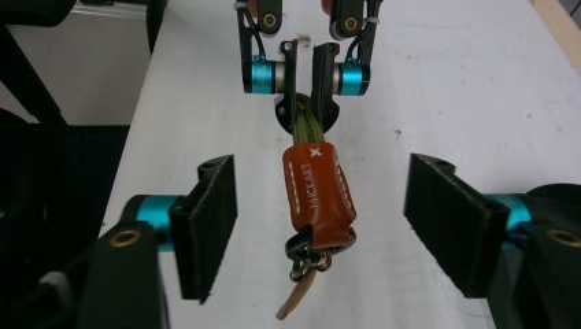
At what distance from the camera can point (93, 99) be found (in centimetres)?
104.5

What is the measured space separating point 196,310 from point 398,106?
0.871ft

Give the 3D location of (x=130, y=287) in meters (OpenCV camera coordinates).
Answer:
(-0.028, 0.022, 0.052)

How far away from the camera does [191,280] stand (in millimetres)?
71

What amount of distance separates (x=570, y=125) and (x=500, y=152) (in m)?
0.103

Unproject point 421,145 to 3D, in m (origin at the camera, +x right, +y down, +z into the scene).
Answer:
(0.129, -0.018, 0.292)

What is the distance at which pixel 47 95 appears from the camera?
46.7 cm

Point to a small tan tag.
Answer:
(295, 302)

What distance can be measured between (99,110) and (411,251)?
1120mm

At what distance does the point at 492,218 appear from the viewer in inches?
2.65

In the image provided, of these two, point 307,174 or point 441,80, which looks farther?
point 441,80

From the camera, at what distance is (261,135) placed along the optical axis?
11.11 inches

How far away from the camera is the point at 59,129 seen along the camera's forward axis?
1.407ft

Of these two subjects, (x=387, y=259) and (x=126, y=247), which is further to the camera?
(x=387, y=259)

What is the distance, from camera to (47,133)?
40.6cm

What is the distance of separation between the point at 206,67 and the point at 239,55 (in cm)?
4.0

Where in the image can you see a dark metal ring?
(311, 250)

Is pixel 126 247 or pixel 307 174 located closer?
pixel 126 247

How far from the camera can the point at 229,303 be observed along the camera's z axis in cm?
20.9
